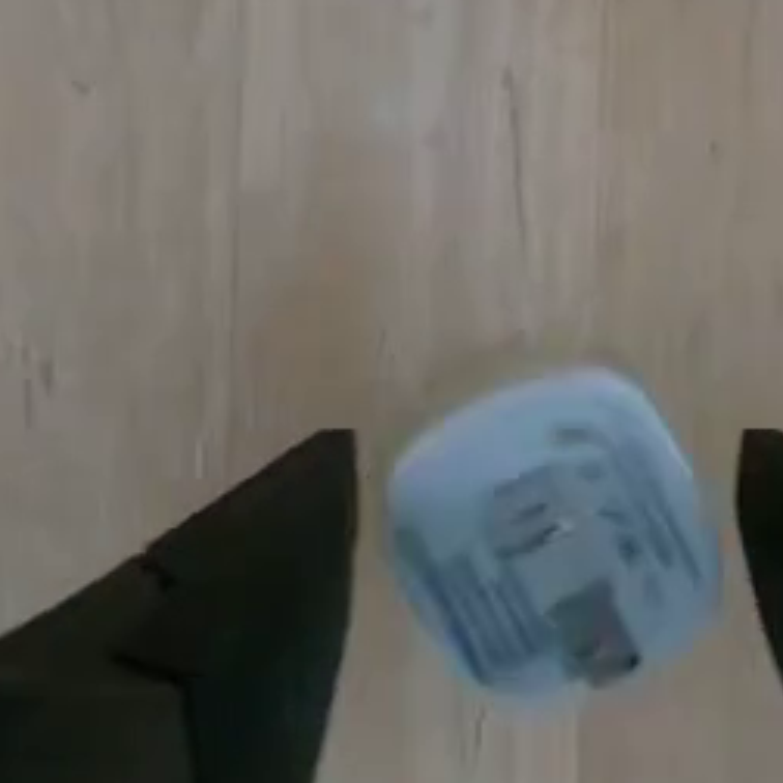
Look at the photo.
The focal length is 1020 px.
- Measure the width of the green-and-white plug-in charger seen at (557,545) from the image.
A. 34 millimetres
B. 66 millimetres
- A. 34 millimetres
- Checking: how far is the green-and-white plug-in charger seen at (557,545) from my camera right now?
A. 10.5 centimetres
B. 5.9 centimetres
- A. 10.5 centimetres
